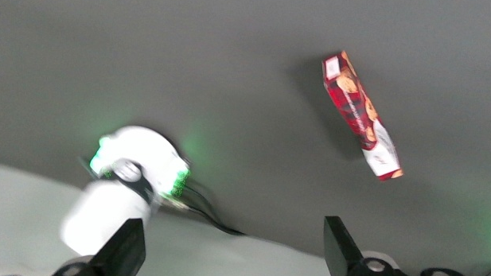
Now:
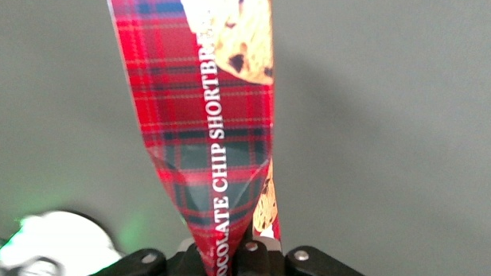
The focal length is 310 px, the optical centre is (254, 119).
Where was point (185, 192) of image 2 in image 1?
moved
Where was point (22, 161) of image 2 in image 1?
[96, 111]
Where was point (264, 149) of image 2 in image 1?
moved
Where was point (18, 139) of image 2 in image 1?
[87, 91]
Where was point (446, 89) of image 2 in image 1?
out of view
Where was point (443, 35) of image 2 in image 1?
out of view
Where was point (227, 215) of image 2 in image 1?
moved
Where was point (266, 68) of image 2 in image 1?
moved
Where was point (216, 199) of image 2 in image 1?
moved
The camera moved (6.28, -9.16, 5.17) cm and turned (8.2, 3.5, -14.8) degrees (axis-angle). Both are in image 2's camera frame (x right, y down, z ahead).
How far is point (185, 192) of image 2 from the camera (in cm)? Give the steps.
Match in image 1: it moved, so can't triangulate
Estimated depth ≈ 9.8 cm
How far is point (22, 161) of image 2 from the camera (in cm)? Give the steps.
Match in image 1: (96, 111)
Lens distortion: small
Corrected for the turn = (96, 111) rotated by (-8.2, -3.5, 14.8) degrees = (74, 112)
Parallax in x = 74 − 22 = 52 px
Pixels from centre = 74 − 254 = -180 px
Depth = (focal length × move right − pixels from centre × move ahead) ÷ parallax = (310 × 6.28 − (-180) × 5.17) ÷ 52 = (1946.8 − (-930.6)) ÷ 52 = 2877.4 ÷ 52 = 55.3 cm
